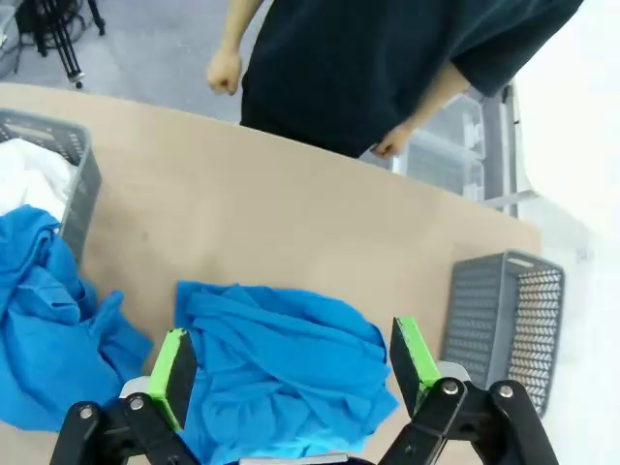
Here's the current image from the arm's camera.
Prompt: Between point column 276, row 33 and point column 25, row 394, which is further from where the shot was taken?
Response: point column 276, row 33

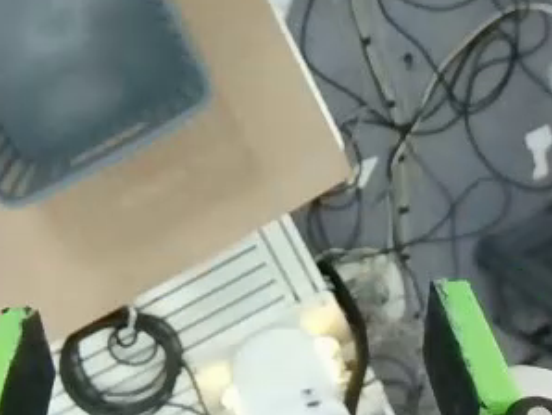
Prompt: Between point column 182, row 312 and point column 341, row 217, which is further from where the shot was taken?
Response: point column 341, row 217

